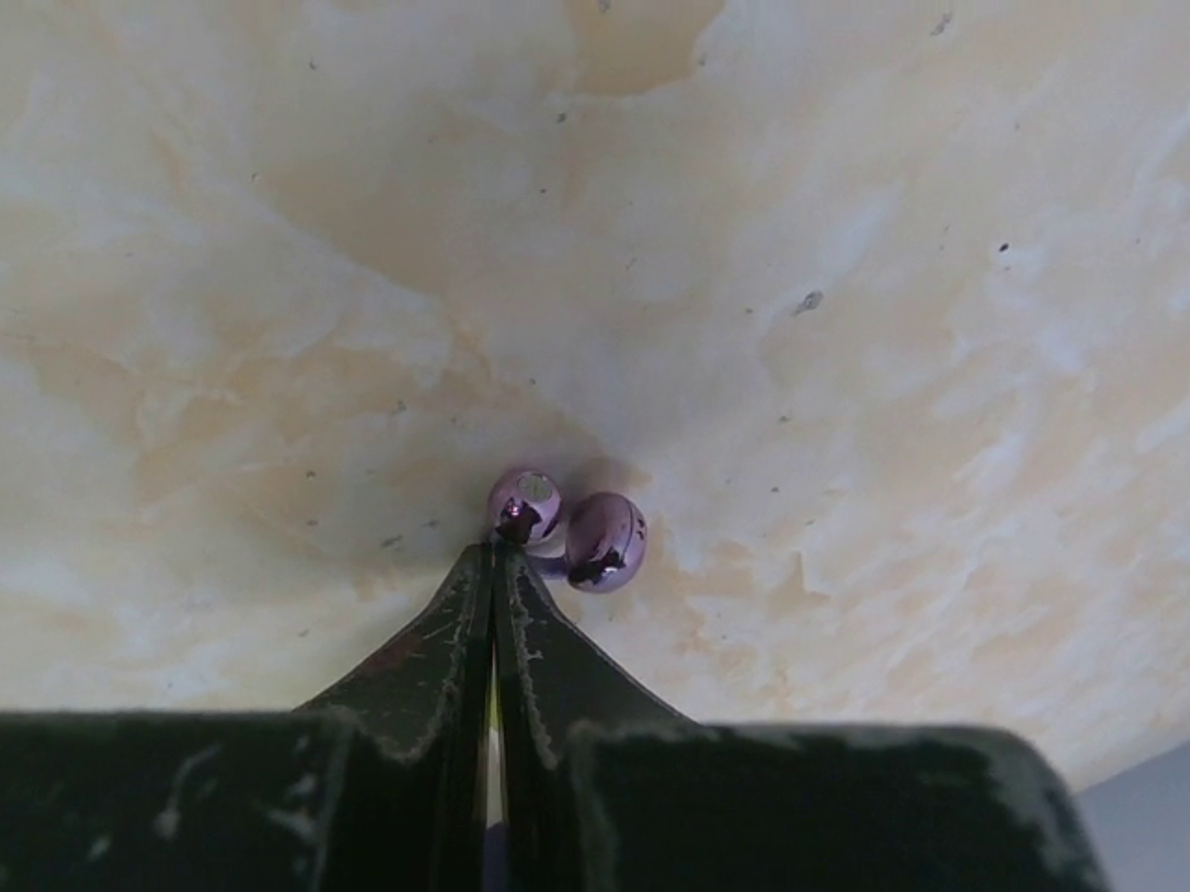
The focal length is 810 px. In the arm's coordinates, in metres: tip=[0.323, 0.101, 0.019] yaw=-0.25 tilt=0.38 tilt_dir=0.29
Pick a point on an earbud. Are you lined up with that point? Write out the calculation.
Earbud: at (605, 537)
Where the gripper would land: (487, 547)
Error right in the picture ≈ 0.019 m
Error up in the picture ≈ 0.005 m
Picture right, in the arm's axes = (cos(yaw), sin(yaw)) = (cos(-0.25), sin(-0.25)) = (0.969, -0.247)
Picture up, in the arm's axes = (-sin(yaw), cos(yaw)) = (0.247, 0.969)
Move = error right · picture right + error up · picture up = 0.019 · (0.969, -0.247) + 0.005 · (0.247, 0.969) = (0.020, 0.000) m
Target = tip + move = (0.323, 0.101) + (0.020, 0.000) = (0.343, 0.101) m
Distance to move = √(0.020² + 0.000²) = 0.02000 m
Lined up (within 0.02 m)? 0.02000 ≥ 0.02, so no
